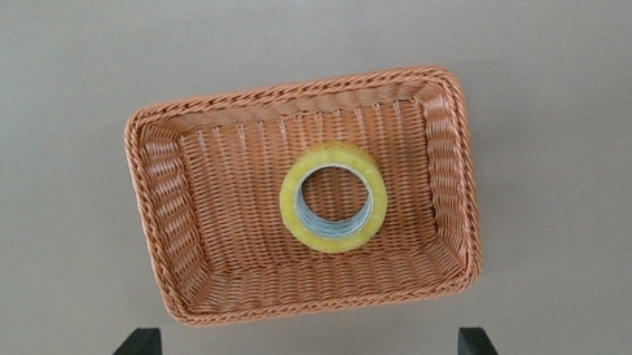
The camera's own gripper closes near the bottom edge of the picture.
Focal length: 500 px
- claw tip to the brown basket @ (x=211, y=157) distance: 426 mm
